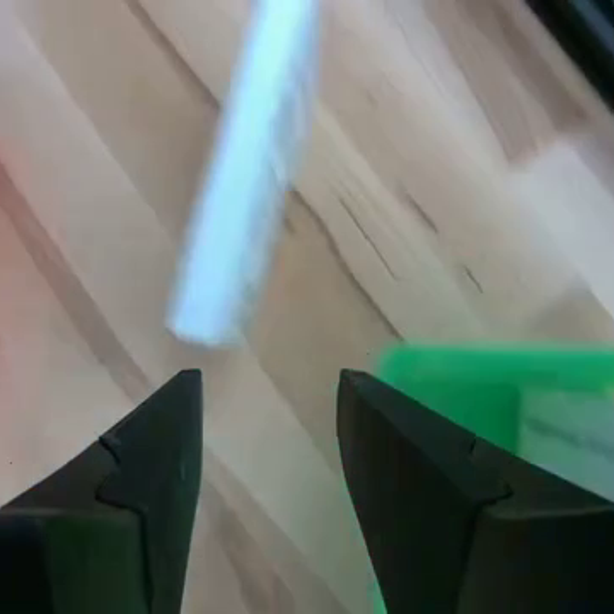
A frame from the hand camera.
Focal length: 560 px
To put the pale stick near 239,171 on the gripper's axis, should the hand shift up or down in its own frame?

up

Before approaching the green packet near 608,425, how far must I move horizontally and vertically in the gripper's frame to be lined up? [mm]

104 millimeters right, 36 millimeters down

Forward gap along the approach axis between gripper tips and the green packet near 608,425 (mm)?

46 millimeters

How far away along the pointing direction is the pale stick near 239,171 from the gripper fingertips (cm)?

6.5 centimeters

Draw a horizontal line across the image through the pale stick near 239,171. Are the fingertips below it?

yes

